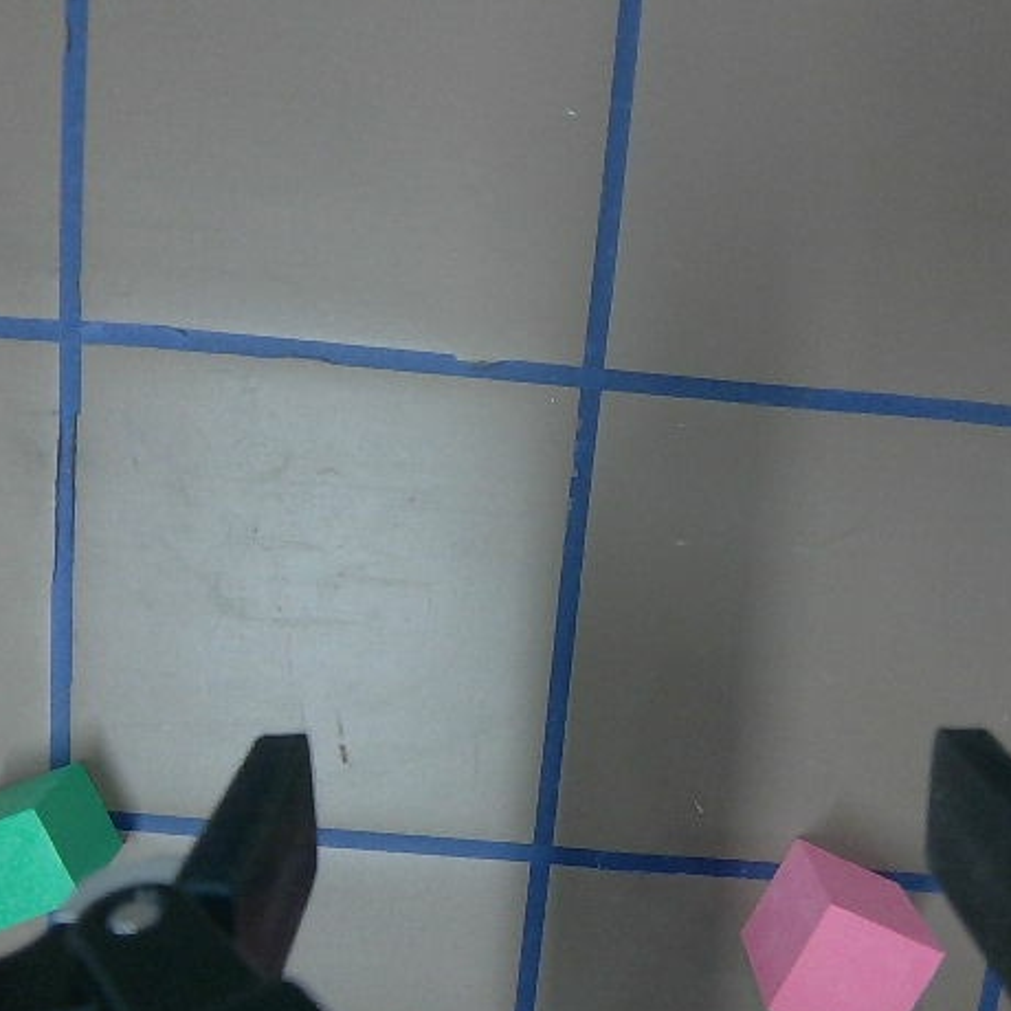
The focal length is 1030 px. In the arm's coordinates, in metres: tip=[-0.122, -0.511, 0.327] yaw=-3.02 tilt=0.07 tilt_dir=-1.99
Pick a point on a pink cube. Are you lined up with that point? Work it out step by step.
Pink cube: at (842, 950)
Where the gripper would land: (559, 491)
Error right in the image ≈ 0.123 m
Error up in the image ≈ -0.204 m
Image right, in the arm's axes = (cos(yaw), sin(yaw)) = (cos(-3.02), sin(-3.02)) = (-0.993, -0.121)
Image up, in the arm's axes = (-sin(yaw), cos(yaw)) = (0.121, -0.993)
Move = error right * image right + error up * image up = 0.123 * (-0.993, -0.121) + (-0.204) * (0.121, -0.993) = (-0.147, 0.188) m
New position = tip + move = (-0.122, -0.511) + (-0.147, 0.188) = (-0.269, -0.323) m
Distance to move = sqrt((-0.147)^2 + 0.188^2) = 0.239 m
Lined up (within 0.02 m)? 0.239 >= 0.02, so no
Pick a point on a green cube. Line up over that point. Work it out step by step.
Green cube: at (40, 834)
Where the gripper would land: (559, 491)
Error right in the image ≈ -0.231 m
Error up in the image ≈ -0.142 m
Image right, in the arm's axes = (cos(yaw), sin(yaw)) = (cos(-3.02), sin(-3.02)) = (-0.993, -0.121)
Image up, in the arm's axes = (-sin(yaw), cos(yaw)) = (0.121, -0.993)
Move = error right * image right + error up * image up = -0.231 * (-0.993, -0.121) + (-0.142) * (0.121, -0.993) = (0.212, 0.169) m
New position = tip + move = (-0.122, -0.511) + (0.212, 0.169) = (0.090, -0.342) m
Distance to move = sqrt(0.212^2 + 0.169^2) = 0.271 m
Lined up to begin with (within 0.02 m)? 0.271 >= 0.02, so no
